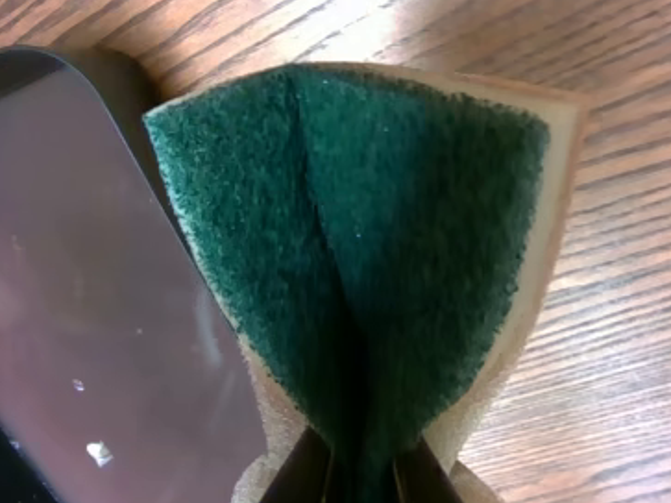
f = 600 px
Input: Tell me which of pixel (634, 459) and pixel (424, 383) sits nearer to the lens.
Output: Pixel (424, 383)
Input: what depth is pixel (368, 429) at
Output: 8.5 cm
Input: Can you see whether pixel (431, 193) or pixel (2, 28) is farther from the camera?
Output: Pixel (2, 28)
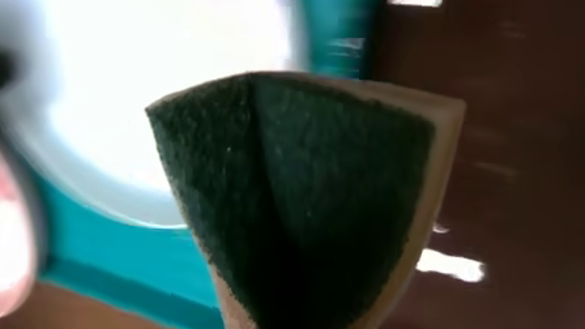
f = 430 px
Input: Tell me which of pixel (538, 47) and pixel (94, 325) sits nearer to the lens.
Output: Pixel (538, 47)
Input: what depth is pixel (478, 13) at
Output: 16.9 cm
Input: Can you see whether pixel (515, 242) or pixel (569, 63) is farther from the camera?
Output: Pixel (515, 242)
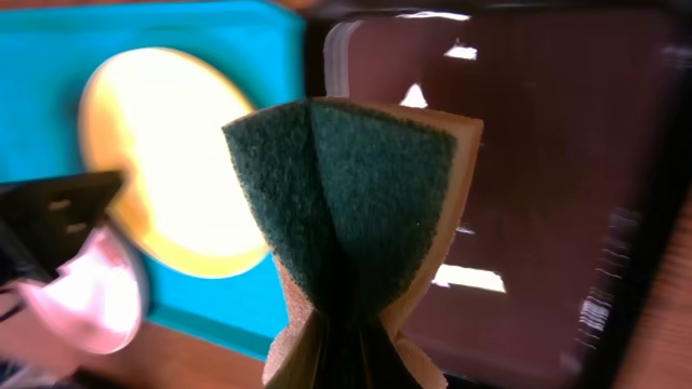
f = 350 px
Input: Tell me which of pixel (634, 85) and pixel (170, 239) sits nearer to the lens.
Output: Pixel (634, 85)
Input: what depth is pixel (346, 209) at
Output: 8.8 cm
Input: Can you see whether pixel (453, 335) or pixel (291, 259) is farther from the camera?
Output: Pixel (453, 335)
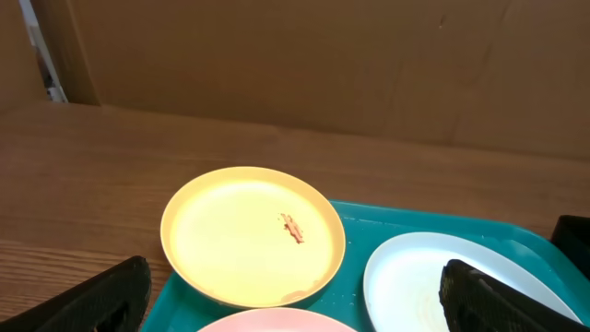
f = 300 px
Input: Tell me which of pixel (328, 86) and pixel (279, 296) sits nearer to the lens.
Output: Pixel (279, 296)
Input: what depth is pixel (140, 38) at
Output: 58.5 cm
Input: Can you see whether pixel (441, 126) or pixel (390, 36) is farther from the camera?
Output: Pixel (441, 126)
